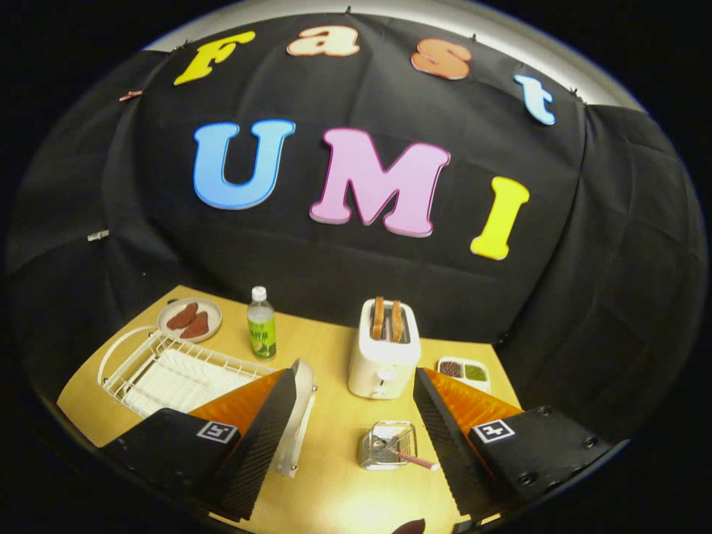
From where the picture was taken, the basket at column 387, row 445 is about 304 mm away.
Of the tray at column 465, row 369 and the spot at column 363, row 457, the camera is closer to the spot at column 363, row 457.
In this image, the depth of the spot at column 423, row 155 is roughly 564 mm.
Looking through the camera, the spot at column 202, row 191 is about 588 mm away.
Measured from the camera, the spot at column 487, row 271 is 711 mm away.
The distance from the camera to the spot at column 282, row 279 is 710 mm.
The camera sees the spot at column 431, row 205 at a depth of 622 mm.
